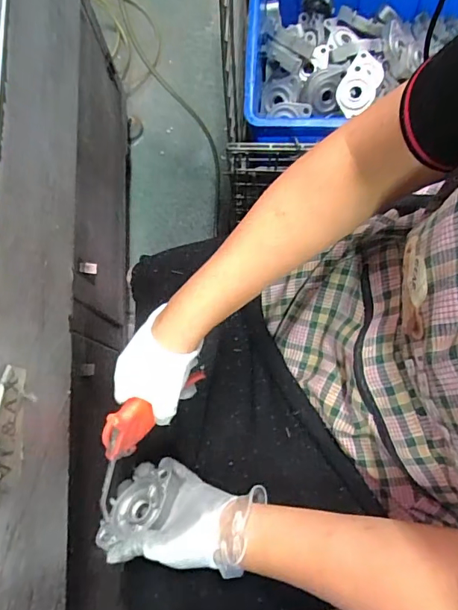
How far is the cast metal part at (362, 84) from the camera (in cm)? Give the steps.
Edge pixels: (376, 58), (344, 115)
Physical size ≈ 11.8 cm
Size in the image = √((376 - 344)² + (115 - 58)²) = 65 px
Focal length ≈ 450 px
Distance = focal length · physical size / size in the image = 450 · 11.8 / 65 = 81.7 cm
